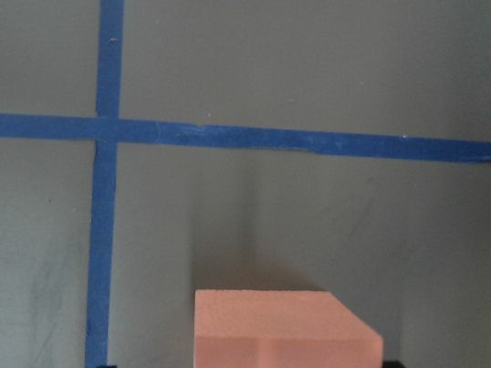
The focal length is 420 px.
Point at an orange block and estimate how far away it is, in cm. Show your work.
Location: (287, 364)
Edges: (194, 364), (381, 364)
Size in the image = 381 - 194 = 187 px
True size ~ 5.8 cm
Depth = focal length * true size / size in the image = 420 * 5.8 / 187 = 13.0 cm
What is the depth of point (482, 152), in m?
0.185
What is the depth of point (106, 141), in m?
0.180
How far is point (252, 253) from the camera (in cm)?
18.6
